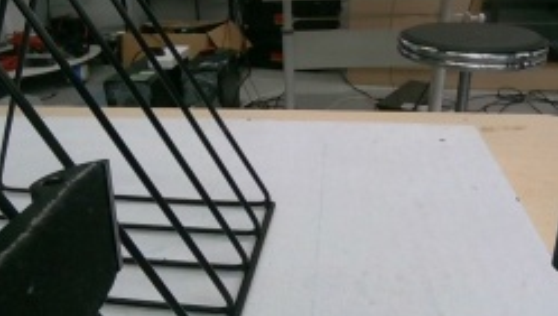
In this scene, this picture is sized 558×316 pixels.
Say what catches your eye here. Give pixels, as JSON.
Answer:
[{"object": "rack", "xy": [140, 149]}]

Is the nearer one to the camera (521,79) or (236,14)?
(521,79)

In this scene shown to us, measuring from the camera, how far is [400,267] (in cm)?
24.9

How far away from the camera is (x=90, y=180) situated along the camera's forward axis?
0.276 ft

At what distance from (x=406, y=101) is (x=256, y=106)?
2.288 ft

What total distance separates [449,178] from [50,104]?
2.58m

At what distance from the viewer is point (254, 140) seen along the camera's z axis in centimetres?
40.2

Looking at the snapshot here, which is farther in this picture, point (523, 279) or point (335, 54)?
point (335, 54)

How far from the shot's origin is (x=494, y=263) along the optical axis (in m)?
0.25

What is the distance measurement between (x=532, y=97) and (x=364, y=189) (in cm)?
239.5

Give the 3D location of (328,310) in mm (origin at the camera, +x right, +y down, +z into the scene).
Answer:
(23, 70, 224)

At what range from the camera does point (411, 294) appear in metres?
0.23

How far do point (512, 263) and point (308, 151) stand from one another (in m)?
0.17

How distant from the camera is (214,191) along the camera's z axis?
1.078 ft

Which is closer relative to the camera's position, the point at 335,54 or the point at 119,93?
the point at 119,93

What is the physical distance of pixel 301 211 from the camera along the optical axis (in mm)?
301

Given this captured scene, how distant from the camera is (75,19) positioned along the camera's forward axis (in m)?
3.19

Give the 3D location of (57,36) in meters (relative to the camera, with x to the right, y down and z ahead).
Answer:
(-1.332, -0.727, 2.935)
